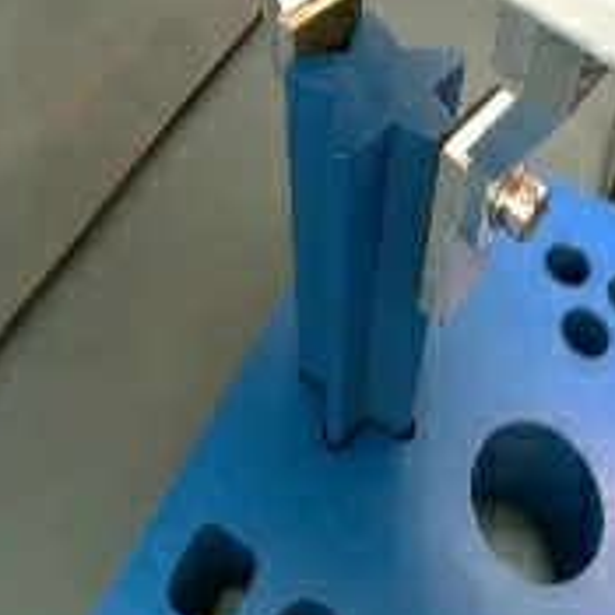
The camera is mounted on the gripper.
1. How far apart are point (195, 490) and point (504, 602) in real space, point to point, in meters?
~0.100 meters
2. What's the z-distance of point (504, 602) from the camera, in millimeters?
Approximately 158 millimeters.
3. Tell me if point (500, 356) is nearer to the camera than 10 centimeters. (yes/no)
no
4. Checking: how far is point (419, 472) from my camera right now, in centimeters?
17.9 centimeters, roughly.
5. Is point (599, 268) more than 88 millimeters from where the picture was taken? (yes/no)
yes
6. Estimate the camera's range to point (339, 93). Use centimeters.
12.6 centimeters or so.
